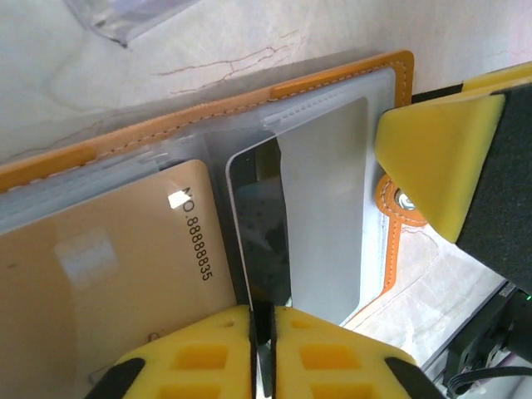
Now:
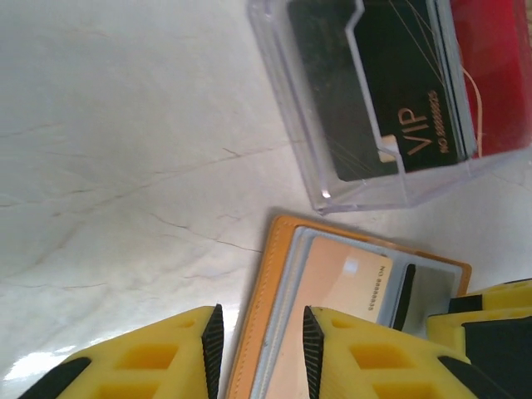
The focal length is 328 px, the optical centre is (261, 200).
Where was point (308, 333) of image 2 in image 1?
on the gripper
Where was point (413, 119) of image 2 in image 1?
out of view
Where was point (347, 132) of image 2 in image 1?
out of view
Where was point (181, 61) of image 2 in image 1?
out of view
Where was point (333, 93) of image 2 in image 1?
out of view
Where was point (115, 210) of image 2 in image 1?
out of view
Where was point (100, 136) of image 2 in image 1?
out of view
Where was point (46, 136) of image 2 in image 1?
out of view
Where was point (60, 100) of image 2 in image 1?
out of view
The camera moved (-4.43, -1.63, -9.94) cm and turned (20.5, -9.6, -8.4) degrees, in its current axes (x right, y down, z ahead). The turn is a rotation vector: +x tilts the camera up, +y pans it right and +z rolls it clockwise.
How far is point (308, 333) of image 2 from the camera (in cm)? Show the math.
Same point in image 1: it moves with the camera, so can't triangulate
Depth by eye: about 8.6 cm
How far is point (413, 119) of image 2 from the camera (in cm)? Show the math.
Same point in image 1: out of view, so can't triangulate
Depth by eye: about 13.3 cm
